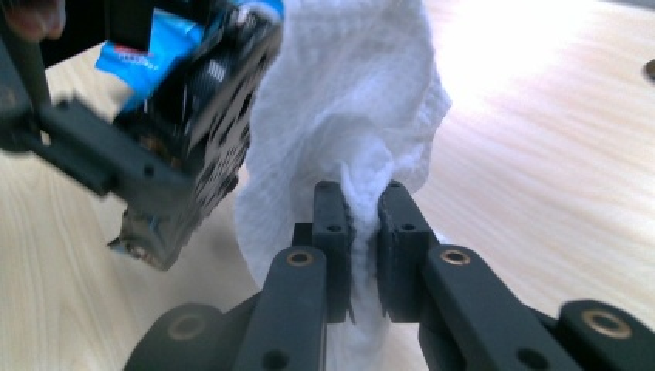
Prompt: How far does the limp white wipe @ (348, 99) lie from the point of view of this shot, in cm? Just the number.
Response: 9.7

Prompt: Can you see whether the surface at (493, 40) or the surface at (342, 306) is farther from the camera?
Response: surface at (493, 40)

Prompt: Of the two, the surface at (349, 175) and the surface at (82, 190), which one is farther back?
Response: surface at (82, 190)

